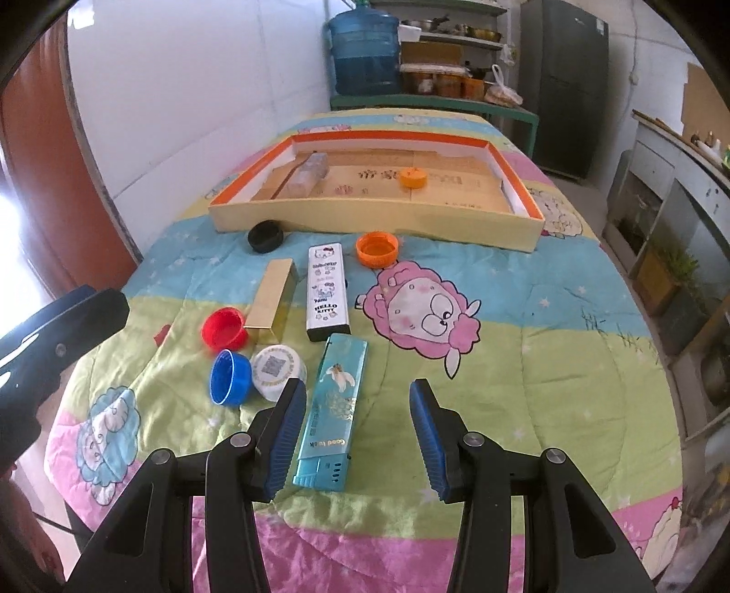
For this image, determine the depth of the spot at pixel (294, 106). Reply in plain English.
The distance between the lens and the spot at pixel (294, 106) is 57.3 cm.
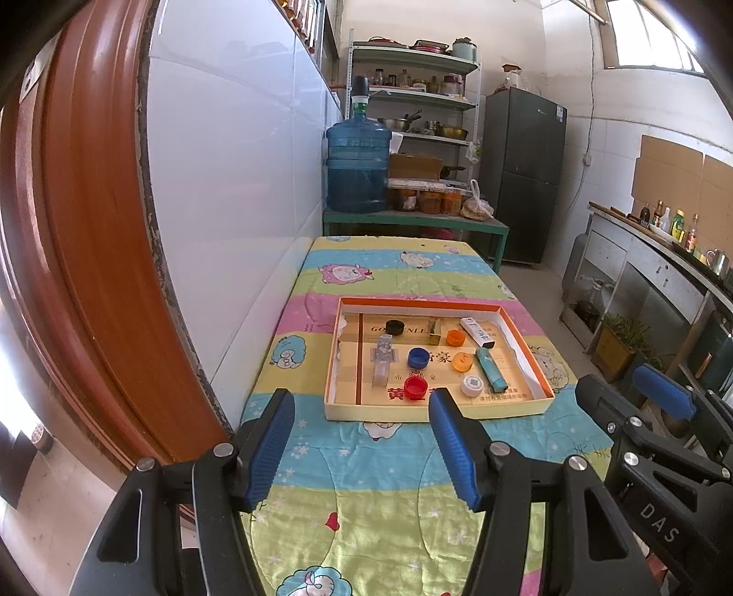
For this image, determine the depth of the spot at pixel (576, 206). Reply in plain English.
The distance between the lens and the spot at pixel (576, 206) is 165.7 cm.
